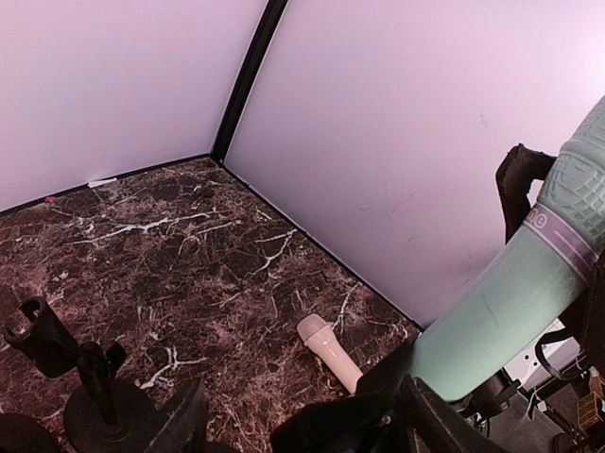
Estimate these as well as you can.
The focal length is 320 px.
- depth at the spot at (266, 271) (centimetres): 56.8
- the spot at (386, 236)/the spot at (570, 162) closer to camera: spot at (570, 162)
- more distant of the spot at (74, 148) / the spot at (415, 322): spot at (415, 322)
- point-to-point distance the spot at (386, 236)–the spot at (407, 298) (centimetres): 15.4
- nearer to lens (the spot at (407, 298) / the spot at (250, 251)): spot at (250, 251)
